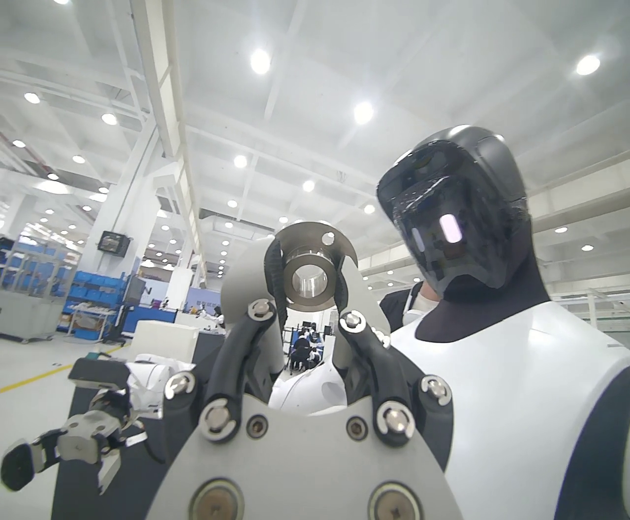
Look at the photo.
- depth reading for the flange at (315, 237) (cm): 13.5
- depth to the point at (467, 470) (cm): 17.1
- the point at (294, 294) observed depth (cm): 13.5
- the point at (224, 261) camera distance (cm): 809.7
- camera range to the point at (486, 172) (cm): 25.5
